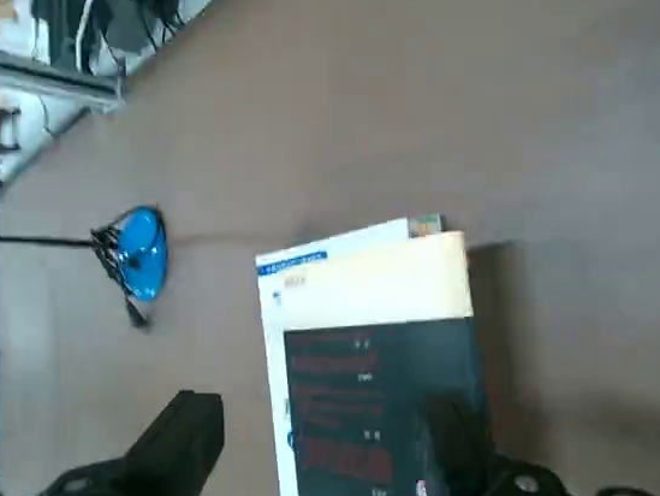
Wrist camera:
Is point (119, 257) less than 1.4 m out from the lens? Yes
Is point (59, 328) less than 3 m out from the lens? Yes
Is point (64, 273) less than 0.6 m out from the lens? No
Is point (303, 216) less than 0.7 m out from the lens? Yes
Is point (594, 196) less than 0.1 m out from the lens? No
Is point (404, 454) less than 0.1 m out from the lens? No
